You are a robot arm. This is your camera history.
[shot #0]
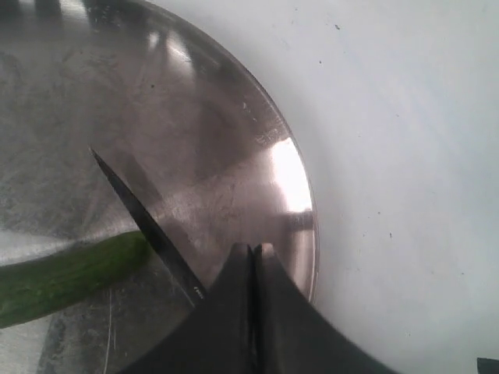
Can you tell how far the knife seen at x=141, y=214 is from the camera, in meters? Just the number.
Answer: 0.201
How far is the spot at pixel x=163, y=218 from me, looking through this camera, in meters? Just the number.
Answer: 0.204
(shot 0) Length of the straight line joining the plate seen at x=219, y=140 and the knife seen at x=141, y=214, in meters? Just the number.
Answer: 0.060
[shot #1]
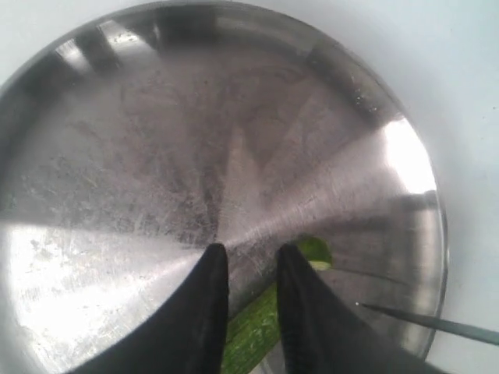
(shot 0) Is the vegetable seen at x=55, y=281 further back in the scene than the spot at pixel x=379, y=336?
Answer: No.
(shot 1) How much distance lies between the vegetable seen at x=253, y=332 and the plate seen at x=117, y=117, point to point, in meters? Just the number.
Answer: 0.130
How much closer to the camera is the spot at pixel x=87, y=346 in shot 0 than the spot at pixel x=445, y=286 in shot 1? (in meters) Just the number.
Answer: 0.038
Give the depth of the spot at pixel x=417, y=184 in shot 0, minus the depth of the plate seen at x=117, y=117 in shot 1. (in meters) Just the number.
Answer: 0.064
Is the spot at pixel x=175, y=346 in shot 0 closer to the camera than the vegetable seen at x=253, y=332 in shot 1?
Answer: Yes.
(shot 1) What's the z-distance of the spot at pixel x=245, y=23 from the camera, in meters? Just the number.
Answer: 0.210
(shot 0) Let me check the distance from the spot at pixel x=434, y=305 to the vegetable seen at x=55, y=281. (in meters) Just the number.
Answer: 0.226
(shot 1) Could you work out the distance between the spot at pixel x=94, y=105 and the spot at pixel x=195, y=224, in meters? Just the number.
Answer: 0.082
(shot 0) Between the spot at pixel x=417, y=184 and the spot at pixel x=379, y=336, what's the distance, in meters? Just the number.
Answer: 0.104
